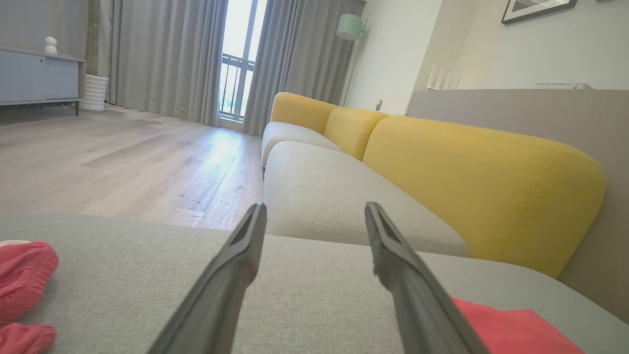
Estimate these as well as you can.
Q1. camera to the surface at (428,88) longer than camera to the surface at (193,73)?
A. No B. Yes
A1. A

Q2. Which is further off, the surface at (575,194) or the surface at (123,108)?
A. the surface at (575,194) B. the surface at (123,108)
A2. B

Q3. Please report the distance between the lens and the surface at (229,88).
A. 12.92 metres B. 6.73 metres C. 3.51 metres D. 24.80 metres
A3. C

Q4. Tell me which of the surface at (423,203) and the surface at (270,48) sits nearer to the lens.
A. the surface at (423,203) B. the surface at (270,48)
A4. A

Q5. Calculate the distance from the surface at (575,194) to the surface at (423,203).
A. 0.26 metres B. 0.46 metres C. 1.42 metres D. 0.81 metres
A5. B

